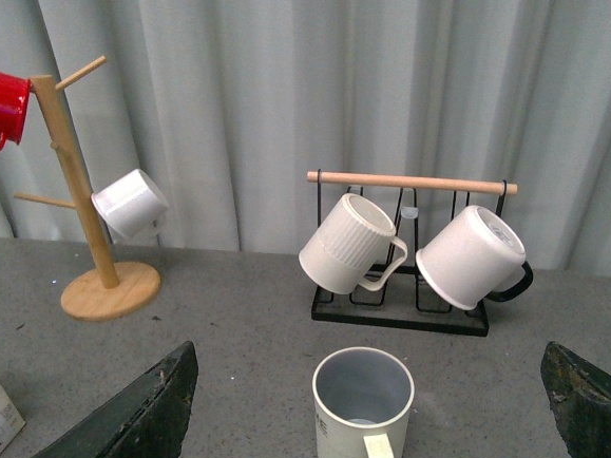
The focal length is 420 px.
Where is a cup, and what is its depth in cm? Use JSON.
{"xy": [362, 385], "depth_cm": 39.0}
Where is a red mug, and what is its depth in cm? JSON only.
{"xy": [7, 90], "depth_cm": 41.6}
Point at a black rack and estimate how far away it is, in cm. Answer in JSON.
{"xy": [385, 308], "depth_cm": 56.2}
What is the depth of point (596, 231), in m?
0.649
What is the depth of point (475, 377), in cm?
46.2
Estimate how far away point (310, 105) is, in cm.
56.0
